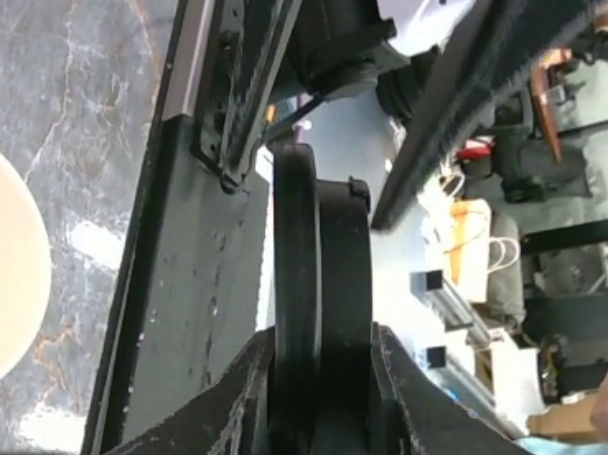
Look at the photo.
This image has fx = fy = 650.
Input: If I'm looking through this camera, how far away is pixel (x=170, y=172)?
Output: Approximately 0.448m.
Input: Between pixel (x=7, y=399) and pixel (x=355, y=63), what's the distance?
Output: Approximately 0.308m.
Input: How far does pixel (x=23, y=70) lie from the point of view of this shot?
Output: Approximately 0.354m.
Input: What's the as-the-crow-flies distance from pixel (x=170, y=172) to pixel (x=23, y=70)?
Output: Approximately 0.120m.
